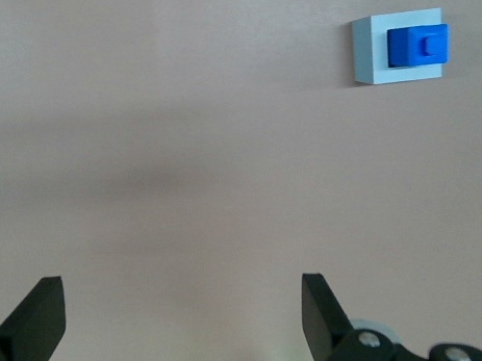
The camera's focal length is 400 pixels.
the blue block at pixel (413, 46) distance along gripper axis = 0.343 m.
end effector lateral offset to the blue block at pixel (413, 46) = Right by 0.250 m.
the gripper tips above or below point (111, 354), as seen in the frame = Above.
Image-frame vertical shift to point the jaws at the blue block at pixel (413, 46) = Up.
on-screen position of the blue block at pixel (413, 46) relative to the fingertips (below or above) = Above.
